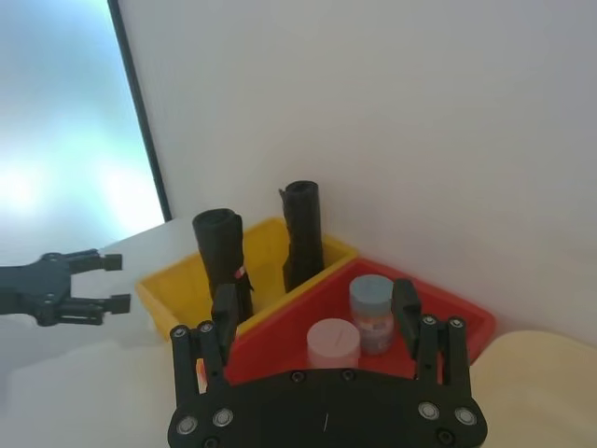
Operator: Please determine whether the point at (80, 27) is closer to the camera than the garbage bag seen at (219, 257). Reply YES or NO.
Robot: NO.
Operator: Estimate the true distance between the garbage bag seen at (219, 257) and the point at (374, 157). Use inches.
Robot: Around 8.1 inches, point to point.
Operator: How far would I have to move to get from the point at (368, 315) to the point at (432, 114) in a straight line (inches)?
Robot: I'd say 8.2 inches.
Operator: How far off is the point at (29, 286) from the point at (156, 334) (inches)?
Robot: Roughly 6.8 inches.
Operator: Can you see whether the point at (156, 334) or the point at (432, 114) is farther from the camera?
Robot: That's the point at (156, 334).
